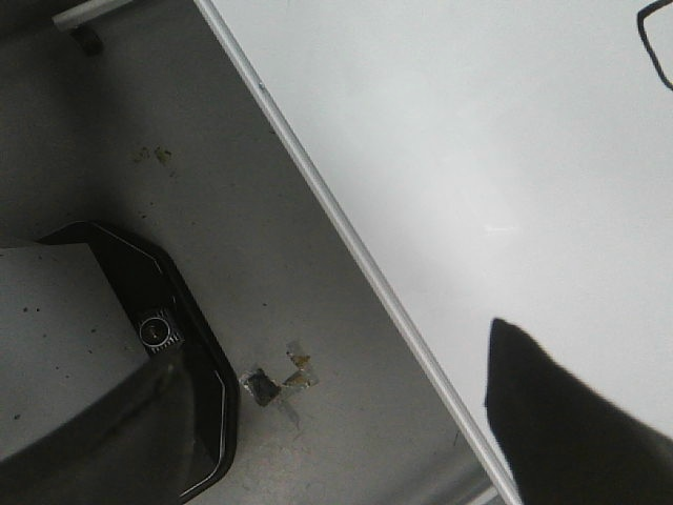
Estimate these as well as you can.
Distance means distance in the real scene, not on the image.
**Question:** How far is the point at (572, 419) to the point at (169, 224)? Roughly is fine.
**Answer:** 109cm

**Question:** Find the real distance, not the image one, between the point at (312, 447) and the point at (416, 351). Roughly is fine.
**Answer:** 71cm

**Question:** Estimate how far from the lens the point at (333, 52) is. Roughly is fine.
**Answer:** 39cm

**Question:** Estimate how far from the lens the point at (572, 419) is. Roughly is fine.
**Answer:** 8cm

**Question:** Check whether the distance from the camera to the point at (169, 224) exceeds 300cm. Reply YES or NO.
**Answer:** NO

**Question:** how far between the point at (407, 145) and the point at (515, 32)
Roughly is fine.
**Answer:** 10cm

**Question:** Ranking the point at (312, 447) and the point at (515, 32) by distance from the camera, which comes out farther?
**Answer:** the point at (312, 447)

**Question:** For this image, determine the depth of the point at (407, 145). Roughly is fine.
**Answer:** 37cm

